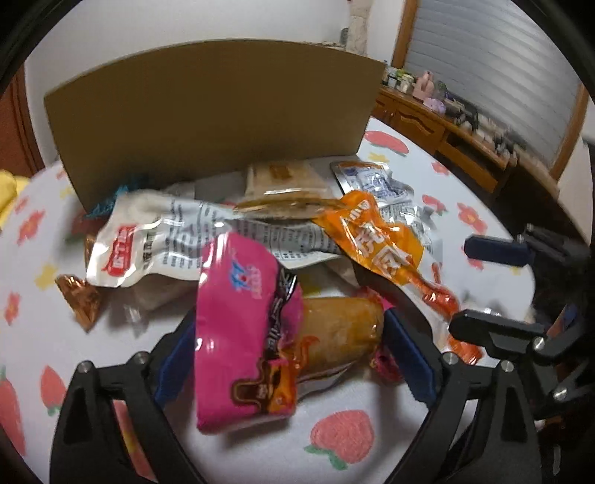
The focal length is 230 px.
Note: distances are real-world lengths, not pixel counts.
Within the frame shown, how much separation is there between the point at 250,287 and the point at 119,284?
3.05 inches

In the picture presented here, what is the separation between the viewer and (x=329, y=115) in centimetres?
19.8

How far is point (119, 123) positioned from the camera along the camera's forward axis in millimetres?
111

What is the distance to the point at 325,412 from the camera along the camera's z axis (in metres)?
0.10

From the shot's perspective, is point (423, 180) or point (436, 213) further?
point (423, 180)

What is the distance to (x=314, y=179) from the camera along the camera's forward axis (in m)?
0.16

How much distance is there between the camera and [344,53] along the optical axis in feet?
0.47

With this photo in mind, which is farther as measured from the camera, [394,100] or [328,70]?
[394,100]

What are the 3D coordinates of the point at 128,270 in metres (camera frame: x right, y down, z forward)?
(-0.089, 0.012, 0.098)

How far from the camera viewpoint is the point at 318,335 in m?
0.09

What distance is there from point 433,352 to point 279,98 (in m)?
0.20

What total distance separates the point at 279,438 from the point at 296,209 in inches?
5.16

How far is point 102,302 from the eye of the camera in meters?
0.11

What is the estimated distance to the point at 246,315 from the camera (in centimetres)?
7.2

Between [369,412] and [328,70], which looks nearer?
[369,412]

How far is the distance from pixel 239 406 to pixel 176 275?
0.239ft

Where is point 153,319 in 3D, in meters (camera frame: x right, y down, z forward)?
(-0.084, 0.043, 0.112)
